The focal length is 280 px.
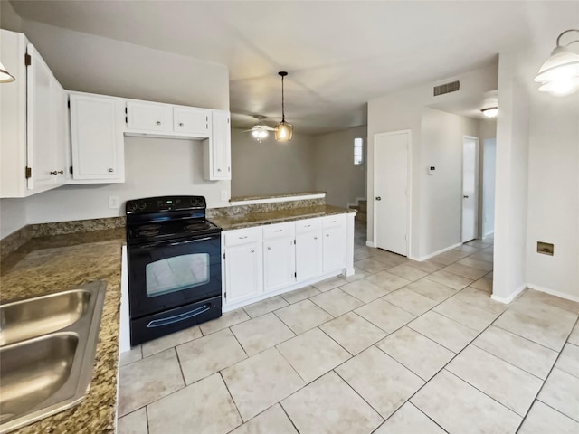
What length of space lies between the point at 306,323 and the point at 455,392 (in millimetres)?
1249

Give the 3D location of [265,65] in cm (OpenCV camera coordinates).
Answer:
(-28, -179, 332)

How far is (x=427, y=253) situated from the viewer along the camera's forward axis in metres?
4.55

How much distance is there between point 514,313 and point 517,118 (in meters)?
1.99

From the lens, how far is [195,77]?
309cm

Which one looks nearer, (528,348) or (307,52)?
(528,348)

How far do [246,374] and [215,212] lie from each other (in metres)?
1.79

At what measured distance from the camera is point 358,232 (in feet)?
21.2

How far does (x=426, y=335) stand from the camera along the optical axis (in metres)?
2.43

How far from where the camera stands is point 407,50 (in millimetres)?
2943

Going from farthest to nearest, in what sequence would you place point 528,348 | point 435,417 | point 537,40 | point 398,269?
point 398,269 > point 537,40 > point 528,348 > point 435,417

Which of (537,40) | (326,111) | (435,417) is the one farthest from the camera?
(326,111)

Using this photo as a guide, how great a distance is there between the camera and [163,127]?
8.56 feet

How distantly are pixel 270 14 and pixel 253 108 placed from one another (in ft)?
11.2

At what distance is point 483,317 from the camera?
8.93 feet

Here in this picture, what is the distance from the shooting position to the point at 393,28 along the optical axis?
251 centimetres

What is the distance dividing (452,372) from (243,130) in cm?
748

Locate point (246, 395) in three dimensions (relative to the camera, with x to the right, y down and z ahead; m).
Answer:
(-0.28, 1.15, 1.81)

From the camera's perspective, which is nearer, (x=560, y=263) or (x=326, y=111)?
(x=560, y=263)

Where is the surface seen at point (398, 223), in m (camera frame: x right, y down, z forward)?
(1.83, 0.11, 4.70)

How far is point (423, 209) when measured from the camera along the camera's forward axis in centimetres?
441

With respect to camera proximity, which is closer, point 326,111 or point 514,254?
point 514,254

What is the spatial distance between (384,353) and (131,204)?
8.56 feet
